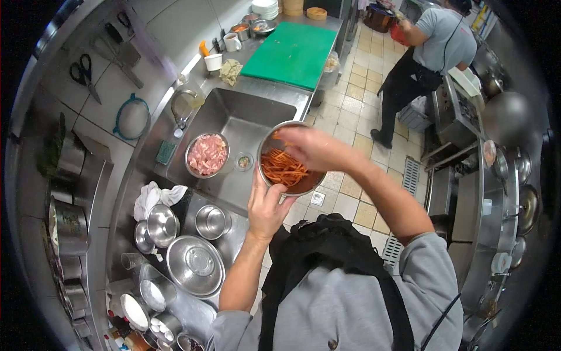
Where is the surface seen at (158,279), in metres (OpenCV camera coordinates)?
(-0.542, 0.459, 0.549)

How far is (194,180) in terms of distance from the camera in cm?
101.0

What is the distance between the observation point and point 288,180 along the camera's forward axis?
444mm

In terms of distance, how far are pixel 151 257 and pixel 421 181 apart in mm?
2438

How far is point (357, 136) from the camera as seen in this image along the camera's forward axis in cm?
171.9

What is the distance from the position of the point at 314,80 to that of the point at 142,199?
0.98m

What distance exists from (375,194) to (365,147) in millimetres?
1558

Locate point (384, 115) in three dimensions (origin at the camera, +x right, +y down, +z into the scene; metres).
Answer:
(1.011, -0.579, 1.500)

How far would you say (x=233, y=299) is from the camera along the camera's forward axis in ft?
1.04

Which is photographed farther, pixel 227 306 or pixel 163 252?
pixel 163 252

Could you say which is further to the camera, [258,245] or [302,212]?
[302,212]

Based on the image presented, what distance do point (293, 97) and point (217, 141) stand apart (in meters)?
0.41

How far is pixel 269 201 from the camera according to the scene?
1.112 ft

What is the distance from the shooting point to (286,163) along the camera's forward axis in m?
0.45

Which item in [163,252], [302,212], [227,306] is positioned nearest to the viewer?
[227,306]

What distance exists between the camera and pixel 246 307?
0.32m

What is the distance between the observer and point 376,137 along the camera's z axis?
5.474 feet

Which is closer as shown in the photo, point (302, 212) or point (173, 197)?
point (173, 197)

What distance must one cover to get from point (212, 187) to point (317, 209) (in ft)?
3.05

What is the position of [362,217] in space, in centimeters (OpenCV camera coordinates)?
(72.4, 39.0, 148.4)

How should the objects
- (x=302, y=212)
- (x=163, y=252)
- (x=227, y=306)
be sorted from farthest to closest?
(x=302, y=212), (x=163, y=252), (x=227, y=306)

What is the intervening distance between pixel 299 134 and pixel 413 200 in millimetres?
241

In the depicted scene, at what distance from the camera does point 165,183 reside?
0.68 m
